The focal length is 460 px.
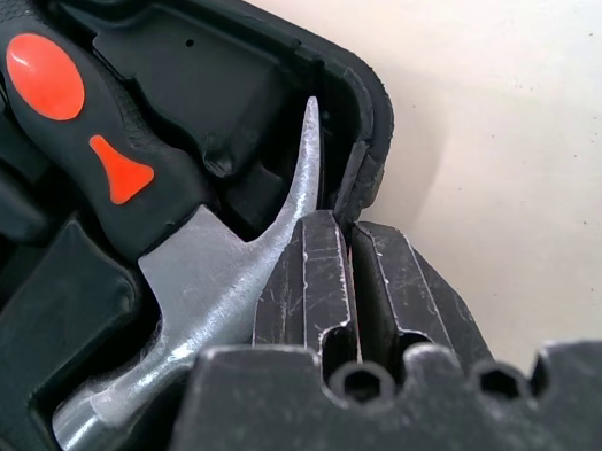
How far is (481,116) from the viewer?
14.0cm

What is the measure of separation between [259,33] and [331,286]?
0.302ft

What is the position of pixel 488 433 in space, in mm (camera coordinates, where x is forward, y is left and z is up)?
(45, -19, -21)

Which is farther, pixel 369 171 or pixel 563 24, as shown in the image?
pixel 563 24

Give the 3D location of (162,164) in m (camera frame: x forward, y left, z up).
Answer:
(0.126, 0.038, 0.017)

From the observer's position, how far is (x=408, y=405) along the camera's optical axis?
0.048m

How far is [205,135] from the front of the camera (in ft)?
0.431

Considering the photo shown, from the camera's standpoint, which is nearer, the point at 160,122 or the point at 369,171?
the point at 369,171

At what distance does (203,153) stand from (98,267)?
0.042 metres

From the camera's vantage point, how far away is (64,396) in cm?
11.5

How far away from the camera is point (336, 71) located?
0.116 metres

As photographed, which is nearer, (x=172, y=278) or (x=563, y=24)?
(x=172, y=278)

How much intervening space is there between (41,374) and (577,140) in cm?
16.0

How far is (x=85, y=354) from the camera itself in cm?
11.6

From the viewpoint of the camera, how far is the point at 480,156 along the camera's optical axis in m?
0.136

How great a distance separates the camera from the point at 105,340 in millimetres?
117

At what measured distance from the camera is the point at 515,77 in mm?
143

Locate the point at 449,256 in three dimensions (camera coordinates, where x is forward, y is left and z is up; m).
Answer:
(0.127, -0.042, -0.009)

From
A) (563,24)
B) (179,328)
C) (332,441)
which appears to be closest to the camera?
(332,441)

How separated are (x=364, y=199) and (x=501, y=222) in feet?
0.156

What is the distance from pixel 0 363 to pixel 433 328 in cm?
10.8

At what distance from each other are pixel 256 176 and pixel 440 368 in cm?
8.8

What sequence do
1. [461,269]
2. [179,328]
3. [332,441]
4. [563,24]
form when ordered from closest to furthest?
[332,441] → [179,328] → [461,269] → [563,24]
